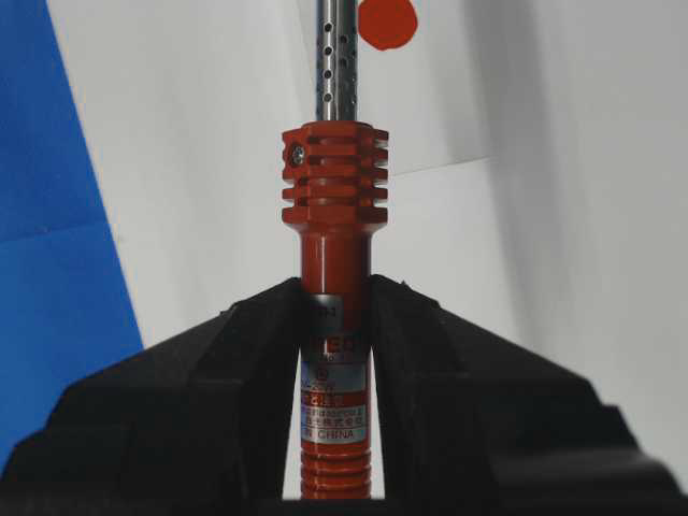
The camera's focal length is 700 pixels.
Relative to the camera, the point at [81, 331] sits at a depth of 27 cm.
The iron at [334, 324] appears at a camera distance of 15 cm.
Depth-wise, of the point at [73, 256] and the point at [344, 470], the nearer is the point at [344, 470].
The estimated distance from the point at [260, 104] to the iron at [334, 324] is 12 cm.
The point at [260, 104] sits 25 cm from the camera.
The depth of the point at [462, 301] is 26 cm.
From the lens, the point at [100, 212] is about 26 cm away.
